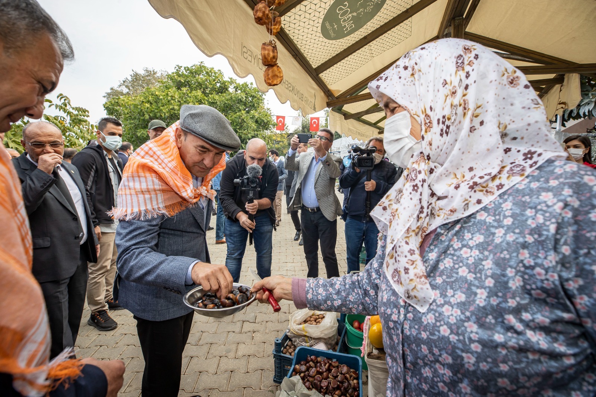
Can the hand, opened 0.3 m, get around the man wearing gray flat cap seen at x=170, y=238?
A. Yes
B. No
B

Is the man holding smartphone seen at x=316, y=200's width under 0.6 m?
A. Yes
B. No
A

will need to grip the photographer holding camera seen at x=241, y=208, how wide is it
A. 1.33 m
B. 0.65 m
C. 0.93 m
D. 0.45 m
D

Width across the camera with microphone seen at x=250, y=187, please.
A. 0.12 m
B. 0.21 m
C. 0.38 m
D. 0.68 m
B

